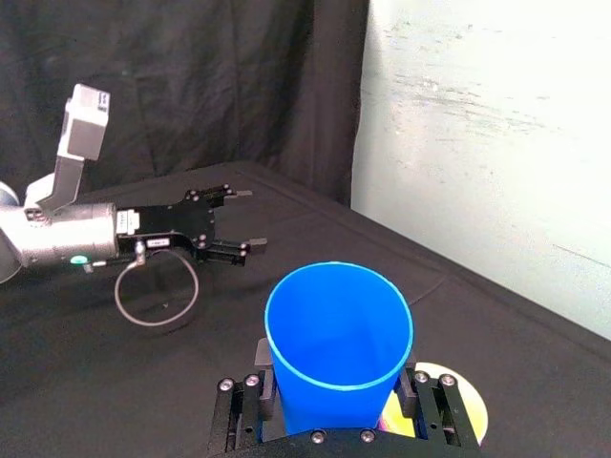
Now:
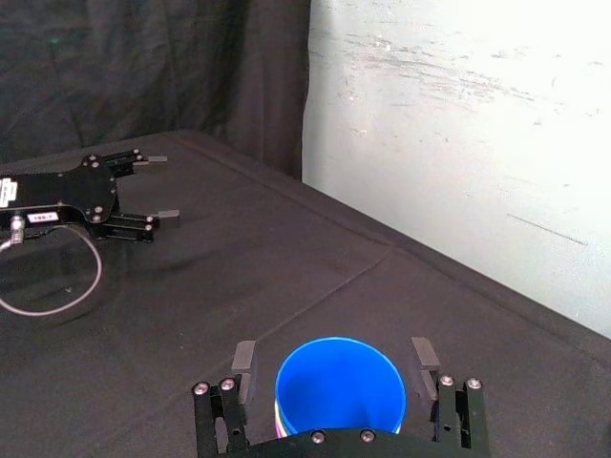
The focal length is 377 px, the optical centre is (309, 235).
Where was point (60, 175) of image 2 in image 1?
[170, 207]
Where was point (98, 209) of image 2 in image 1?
[203, 237]
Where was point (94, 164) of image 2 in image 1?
[195, 198]
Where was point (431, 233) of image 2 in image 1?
[475, 261]
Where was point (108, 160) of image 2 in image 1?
[205, 194]
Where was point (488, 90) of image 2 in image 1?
[533, 128]
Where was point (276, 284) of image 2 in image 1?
hidden
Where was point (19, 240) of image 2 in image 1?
[143, 262]
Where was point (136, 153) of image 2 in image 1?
[226, 187]
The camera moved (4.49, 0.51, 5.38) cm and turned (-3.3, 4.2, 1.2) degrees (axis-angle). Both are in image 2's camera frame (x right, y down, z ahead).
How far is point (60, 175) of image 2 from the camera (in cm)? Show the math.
Match in image 1: (170, 207)
Lens distortion: small
Corrected for the turn = (170, 207) rotated by (3.3, -4.2, -1.2) degrees = (136, 187)
Shift in x = 136 - 60 = 76 px
Pixels from centre = 136 - 309 = -173 px
Depth = (focal length * move right - pixels from centre * move ahead) / shift = (377 * 4.49 - (-173) * 5.38) / 76 = (1692.73 - (-930.74)) / 76 = 2623.47 / 76 = 34.5 cm
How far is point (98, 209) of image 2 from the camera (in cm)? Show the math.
Match in image 1: (203, 237)
Lens distortion: small
Corrected for the turn = (203, 237) rotated by (3.3, -4.2, -1.2) degrees = (172, 218)
Shift in x = 172 - 98 = 74 px
Pixels from centre = 172 - 309 = -137 px
Depth = (focal length * move right - pixels from centre * move ahead) / shift = (377 * 4.49 - (-137) * 5.38) / 74 = (1692.73 - (-737.06)) / 74 = 2429.79 / 74 = 32.8 cm
